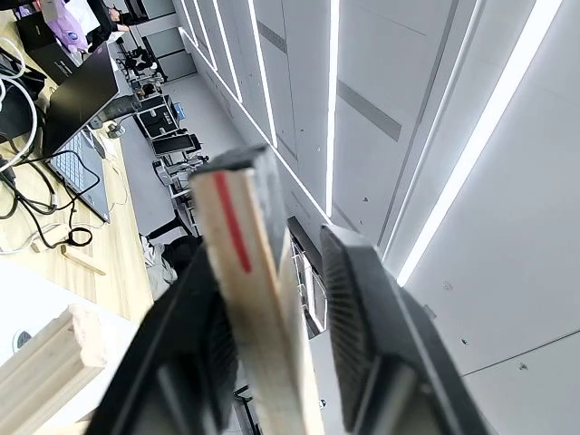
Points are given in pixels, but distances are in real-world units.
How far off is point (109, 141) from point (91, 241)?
73.0 cm

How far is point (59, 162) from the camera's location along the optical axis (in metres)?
0.678

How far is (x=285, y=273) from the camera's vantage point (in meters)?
0.068

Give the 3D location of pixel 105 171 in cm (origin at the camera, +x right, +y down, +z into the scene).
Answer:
(-65.2, -18.7, 98.6)

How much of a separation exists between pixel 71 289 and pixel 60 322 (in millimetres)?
485

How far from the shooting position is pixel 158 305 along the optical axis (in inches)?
2.47

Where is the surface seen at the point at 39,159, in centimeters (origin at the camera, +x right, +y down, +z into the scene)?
(-55.8, -14.4, 61.3)

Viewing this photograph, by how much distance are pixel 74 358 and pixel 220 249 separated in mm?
147

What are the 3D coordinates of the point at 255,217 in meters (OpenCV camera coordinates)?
(-0.007, -0.002, 0.057)

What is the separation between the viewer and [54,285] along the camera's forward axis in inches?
19.08

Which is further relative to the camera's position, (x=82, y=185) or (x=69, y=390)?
(x=82, y=185)

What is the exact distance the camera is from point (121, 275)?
2.451ft

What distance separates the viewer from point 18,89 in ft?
2.010

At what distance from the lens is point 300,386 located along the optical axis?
71 mm

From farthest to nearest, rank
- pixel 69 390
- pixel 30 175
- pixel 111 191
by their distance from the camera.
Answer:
pixel 111 191
pixel 30 175
pixel 69 390

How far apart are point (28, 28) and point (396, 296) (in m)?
1.259

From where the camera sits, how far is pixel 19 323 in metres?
0.377

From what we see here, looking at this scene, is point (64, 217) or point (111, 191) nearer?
point (64, 217)

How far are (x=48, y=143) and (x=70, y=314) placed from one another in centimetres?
73.1

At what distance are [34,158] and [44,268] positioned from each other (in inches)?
11.35

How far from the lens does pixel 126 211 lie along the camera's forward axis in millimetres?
1009

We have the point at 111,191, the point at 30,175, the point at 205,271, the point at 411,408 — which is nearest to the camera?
the point at 411,408
